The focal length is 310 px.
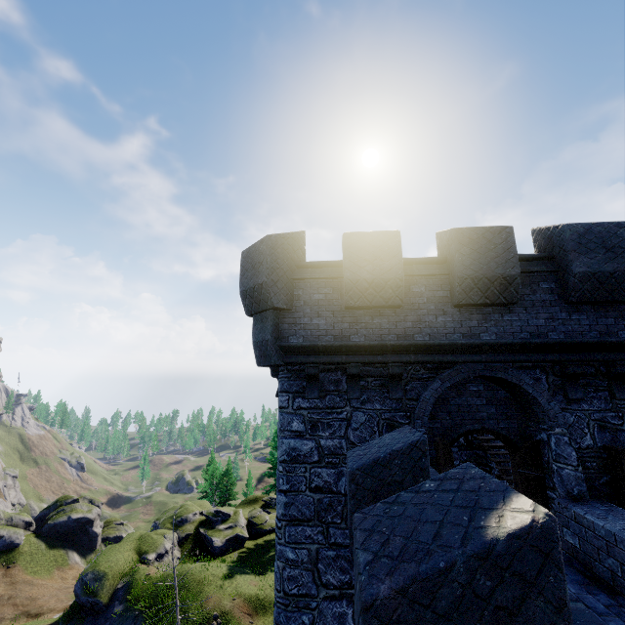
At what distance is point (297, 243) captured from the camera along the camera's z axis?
26.9 ft

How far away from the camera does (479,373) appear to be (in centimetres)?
744

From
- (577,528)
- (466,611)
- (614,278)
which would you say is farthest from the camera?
(614,278)

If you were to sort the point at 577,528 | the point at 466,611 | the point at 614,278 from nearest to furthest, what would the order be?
1. the point at 466,611
2. the point at 577,528
3. the point at 614,278

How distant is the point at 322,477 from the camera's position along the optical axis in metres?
7.30

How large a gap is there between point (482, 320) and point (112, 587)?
30.0m

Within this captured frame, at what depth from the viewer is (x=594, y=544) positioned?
5762 millimetres

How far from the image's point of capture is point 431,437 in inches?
324

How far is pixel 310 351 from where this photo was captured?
24.8 ft

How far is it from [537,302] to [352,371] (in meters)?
4.62

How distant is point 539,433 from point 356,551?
23.8 feet

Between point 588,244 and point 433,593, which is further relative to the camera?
point 588,244

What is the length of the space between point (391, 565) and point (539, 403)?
22.8ft

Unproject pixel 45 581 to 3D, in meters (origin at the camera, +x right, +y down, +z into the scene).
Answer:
(-24.44, 24.62, 28.59)

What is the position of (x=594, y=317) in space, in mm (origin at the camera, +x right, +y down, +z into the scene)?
(6417, 122, 7117)

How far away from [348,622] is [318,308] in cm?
680

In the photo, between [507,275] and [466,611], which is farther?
[507,275]

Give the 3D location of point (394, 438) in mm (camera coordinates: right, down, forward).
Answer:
(1436, 2227, 5504)

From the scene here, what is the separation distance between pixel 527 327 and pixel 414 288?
2672 mm

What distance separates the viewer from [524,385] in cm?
730

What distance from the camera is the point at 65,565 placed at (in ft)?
104

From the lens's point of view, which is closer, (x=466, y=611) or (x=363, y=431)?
(x=466, y=611)

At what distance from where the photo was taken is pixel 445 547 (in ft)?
6.83
